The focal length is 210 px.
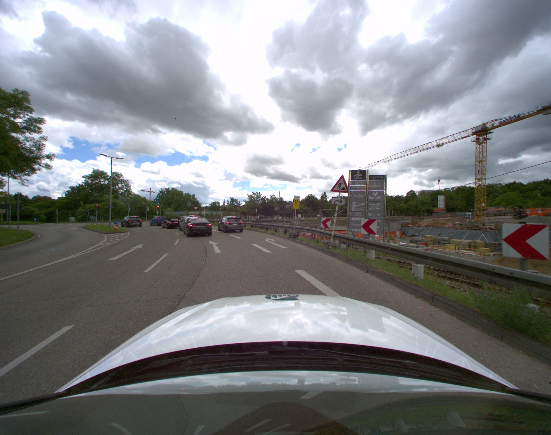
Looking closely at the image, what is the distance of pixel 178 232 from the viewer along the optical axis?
21.1 m

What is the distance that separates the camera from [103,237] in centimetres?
1681

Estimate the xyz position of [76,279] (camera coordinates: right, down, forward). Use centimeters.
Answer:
(-523, 160, 532)

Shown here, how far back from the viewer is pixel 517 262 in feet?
101

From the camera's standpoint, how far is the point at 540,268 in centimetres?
2867

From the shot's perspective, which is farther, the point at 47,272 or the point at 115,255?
the point at 115,255

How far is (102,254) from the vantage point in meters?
8.95

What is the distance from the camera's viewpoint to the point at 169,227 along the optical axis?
83.7ft

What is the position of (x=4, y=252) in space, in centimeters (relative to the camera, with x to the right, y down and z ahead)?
(-1349, 176, 1013)

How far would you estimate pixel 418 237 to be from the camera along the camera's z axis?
6449 centimetres

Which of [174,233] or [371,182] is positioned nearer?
[371,182]

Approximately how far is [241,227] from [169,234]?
6360 millimetres

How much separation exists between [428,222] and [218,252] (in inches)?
3349

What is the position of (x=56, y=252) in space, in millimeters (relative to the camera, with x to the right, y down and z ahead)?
(-10582, 1697, 9804)

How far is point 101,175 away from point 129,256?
6590cm

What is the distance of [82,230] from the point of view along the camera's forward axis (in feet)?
81.6

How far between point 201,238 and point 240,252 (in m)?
7.34

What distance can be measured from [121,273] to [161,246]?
568 cm

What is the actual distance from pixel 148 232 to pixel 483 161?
269 feet

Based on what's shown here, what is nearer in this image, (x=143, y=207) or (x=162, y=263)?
(x=162, y=263)

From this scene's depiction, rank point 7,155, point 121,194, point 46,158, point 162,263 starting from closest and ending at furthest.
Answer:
point 162,263
point 7,155
point 46,158
point 121,194

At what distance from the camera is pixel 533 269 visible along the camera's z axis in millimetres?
29081

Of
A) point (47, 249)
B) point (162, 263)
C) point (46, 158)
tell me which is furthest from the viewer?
point (46, 158)
